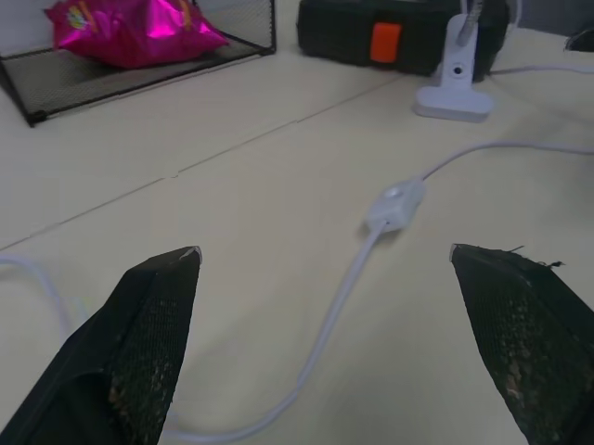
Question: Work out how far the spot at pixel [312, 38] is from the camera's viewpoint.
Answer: 0.449 meters

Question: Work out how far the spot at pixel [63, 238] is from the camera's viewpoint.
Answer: 0.226 meters

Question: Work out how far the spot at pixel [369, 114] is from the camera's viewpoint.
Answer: 0.356 meters

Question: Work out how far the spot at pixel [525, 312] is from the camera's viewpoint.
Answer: 0.071 meters

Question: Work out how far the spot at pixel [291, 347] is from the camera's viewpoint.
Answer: 0.171 meters

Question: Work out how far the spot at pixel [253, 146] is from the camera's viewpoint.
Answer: 0.309 meters

